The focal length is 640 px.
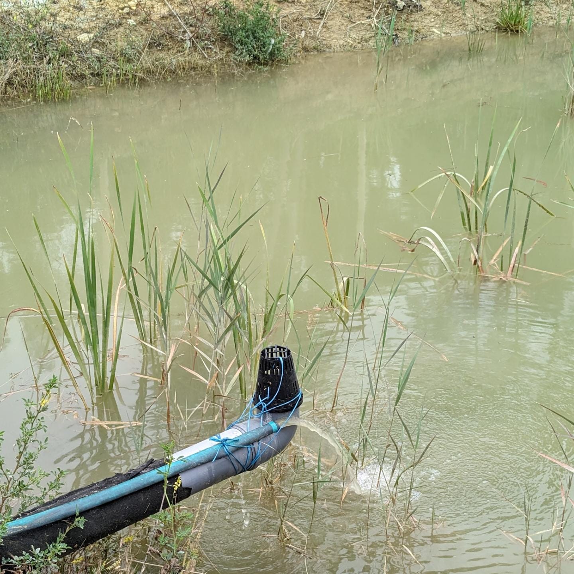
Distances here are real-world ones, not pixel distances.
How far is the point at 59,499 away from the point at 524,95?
22.0 feet

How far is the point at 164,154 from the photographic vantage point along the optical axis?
5.75 meters

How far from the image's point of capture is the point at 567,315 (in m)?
3.23

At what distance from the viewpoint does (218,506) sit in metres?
2.15

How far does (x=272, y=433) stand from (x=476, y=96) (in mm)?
6152

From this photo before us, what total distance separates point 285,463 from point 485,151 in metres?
3.94

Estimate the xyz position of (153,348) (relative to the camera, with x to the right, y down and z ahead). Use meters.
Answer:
(-0.56, 0.26, 2.71)

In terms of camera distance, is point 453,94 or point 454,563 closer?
point 454,563

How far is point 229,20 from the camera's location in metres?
8.43

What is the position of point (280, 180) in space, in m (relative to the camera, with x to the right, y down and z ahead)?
(-0.06, -0.84, 5.10)

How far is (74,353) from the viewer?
2.50 metres

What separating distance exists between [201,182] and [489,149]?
242 centimetres

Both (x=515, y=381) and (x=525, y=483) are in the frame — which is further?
(x=515, y=381)

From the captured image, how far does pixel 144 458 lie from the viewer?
2.40m

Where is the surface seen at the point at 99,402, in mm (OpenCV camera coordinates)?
(-795, 488, 2725)

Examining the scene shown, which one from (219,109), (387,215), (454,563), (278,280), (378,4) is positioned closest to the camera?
(454,563)

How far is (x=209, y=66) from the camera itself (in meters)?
8.30

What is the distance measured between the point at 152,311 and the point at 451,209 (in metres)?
2.55

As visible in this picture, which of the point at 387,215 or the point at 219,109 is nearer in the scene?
the point at 387,215

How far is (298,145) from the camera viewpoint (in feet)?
19.2

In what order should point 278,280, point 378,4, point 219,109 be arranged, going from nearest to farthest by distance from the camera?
point 278,280, point 219,109, point 378,4

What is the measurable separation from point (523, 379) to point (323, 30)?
794 cm

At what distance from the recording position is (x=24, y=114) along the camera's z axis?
6.80 m
